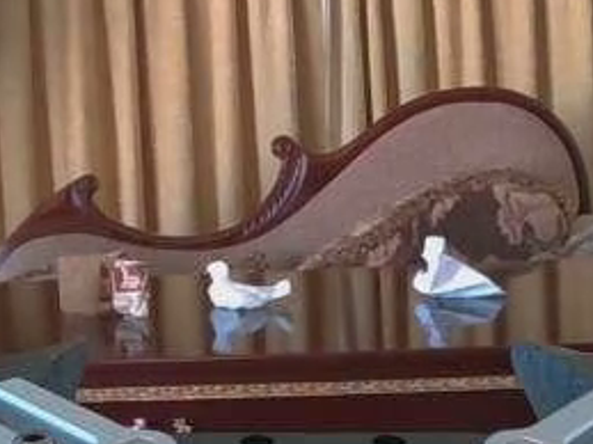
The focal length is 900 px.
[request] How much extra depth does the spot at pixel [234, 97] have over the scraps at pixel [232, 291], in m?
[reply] approximately 1.92 meters
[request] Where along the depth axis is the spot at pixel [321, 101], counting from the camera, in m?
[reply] approximately 2.98 meters
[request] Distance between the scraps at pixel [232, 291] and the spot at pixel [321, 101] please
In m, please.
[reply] approximately 1.98 meters
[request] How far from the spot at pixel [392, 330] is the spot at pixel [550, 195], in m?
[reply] approximately 1.40 meters
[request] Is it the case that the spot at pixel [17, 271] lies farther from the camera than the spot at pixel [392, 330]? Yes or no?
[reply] yes
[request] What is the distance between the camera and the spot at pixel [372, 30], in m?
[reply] approximately 2.96 meters
